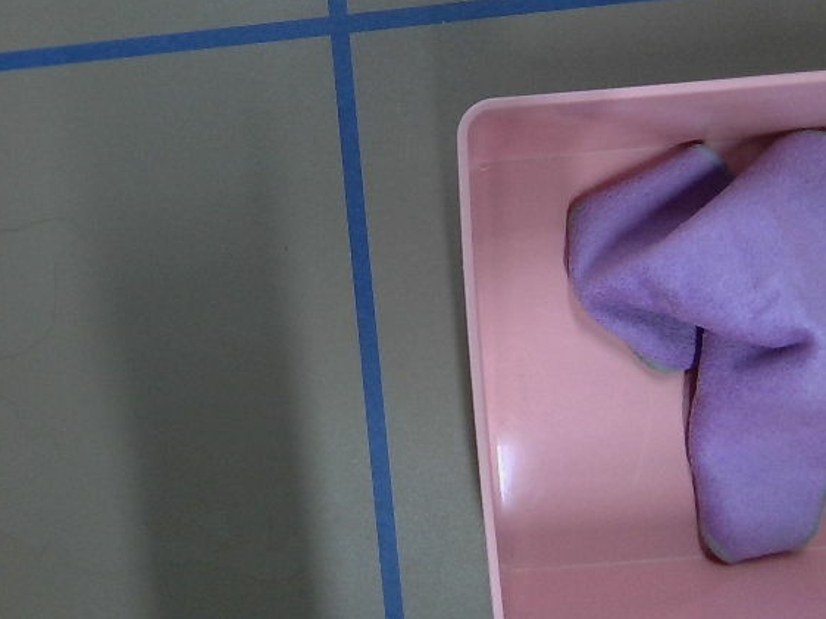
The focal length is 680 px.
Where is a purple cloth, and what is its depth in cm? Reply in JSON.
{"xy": [737, 340], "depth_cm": 32.3}
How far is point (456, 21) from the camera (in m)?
0.364
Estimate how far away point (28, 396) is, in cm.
37.5
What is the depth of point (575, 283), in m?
0.345
